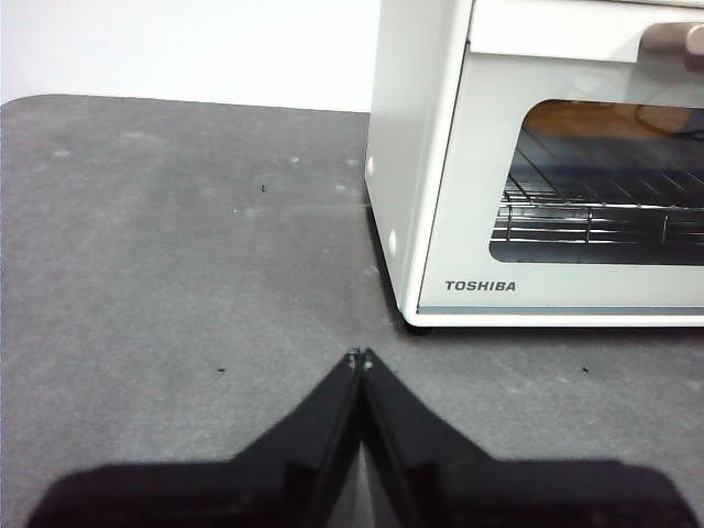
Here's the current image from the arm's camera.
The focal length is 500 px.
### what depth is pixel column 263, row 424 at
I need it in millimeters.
I'd say 246 mm.

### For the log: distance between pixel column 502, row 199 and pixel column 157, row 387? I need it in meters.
Roughly 0.202 m in a straight line.

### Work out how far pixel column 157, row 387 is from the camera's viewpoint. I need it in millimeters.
Roughly 259 mm from the viewpoint.

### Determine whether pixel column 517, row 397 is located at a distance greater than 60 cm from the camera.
no

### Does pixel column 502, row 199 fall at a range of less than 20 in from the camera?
yes

